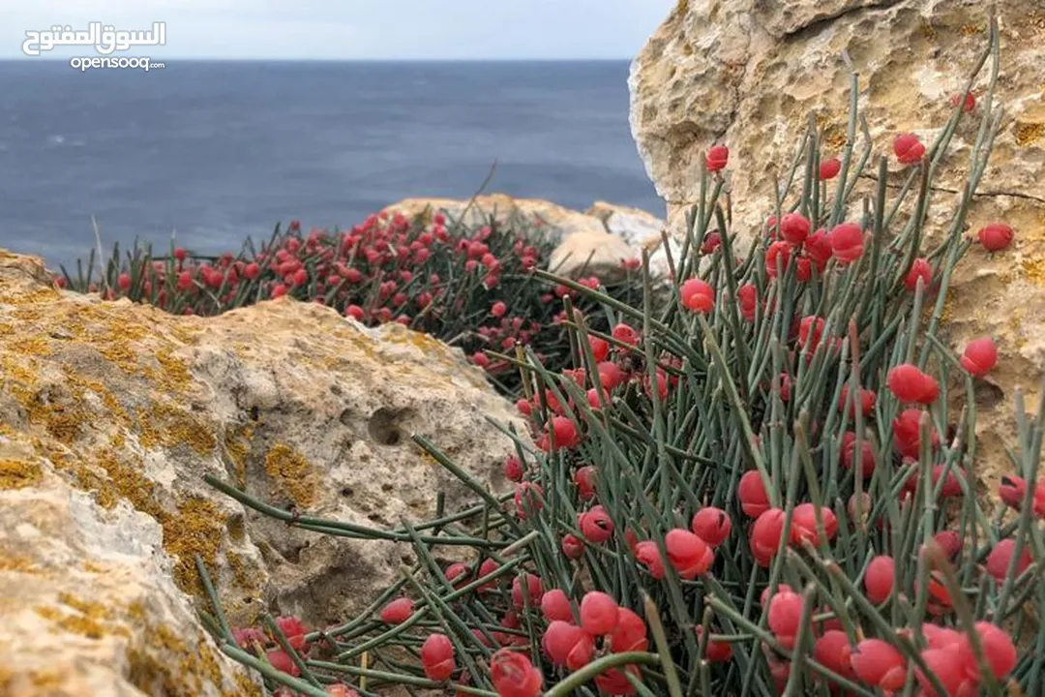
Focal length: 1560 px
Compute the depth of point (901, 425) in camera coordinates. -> 891 mm.
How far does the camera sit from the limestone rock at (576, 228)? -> 2336 mm.
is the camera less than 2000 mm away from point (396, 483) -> Yes.
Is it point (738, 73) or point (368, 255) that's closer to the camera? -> Point (738, 73).
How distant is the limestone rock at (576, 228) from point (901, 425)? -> 1469 mm.
